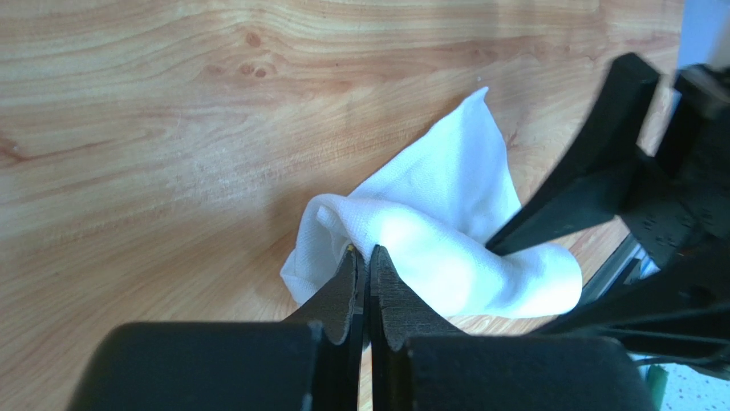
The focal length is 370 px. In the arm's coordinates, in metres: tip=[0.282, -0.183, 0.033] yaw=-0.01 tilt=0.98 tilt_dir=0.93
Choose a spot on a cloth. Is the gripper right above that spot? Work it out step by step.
Cloth: at (424, 220)
Spot straight below the gripper: (329, 244)
Gap right in the image ~ 0.036 m
Gap up in the image ~ 0.010 m
Image right, in the arm's axes = (cos(yaw), sin(yaw)) = (cos(-0.01), sin(-0.01)) = (1.000, -0.010)
Image up, in the arm's axes = (-sin(yaw), cos(yaw)) = (0.010, 1.000)
Move = gap right * image right + gap up * image up = 0.036 * (1.000, -0.010) + 0.010 * (0.010, 1.000) = (0.036, 0.010) m
New position = tip + move = (0.282, -0.183) + (0.036, 0.010) = (0.318, -0.173) m
Distance to move = sqrt(0.036**2 + 0.010**2) = 0.037 m
Lined up (within 0.02 m)? 0.037 >= 0.02, so no
